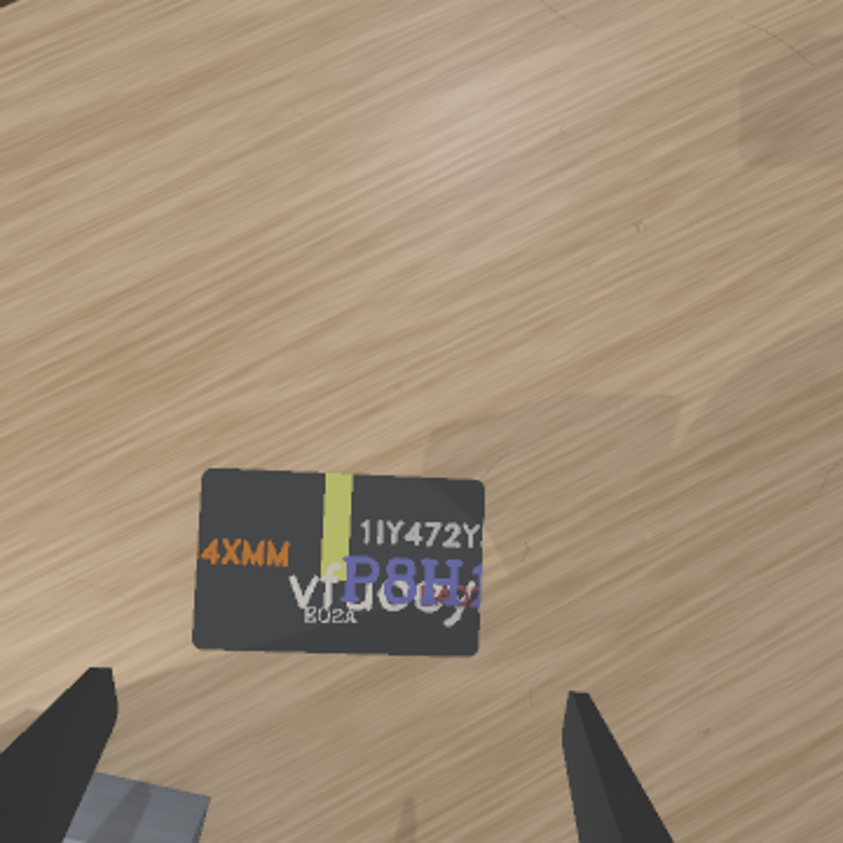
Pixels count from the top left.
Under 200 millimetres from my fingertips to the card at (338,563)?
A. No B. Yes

B

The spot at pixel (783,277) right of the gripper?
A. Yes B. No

A

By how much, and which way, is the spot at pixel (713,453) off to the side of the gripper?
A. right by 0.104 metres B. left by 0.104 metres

A

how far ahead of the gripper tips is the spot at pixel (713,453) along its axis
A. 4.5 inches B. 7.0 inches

A

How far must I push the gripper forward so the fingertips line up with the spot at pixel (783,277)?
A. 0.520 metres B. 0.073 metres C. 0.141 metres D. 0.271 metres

C

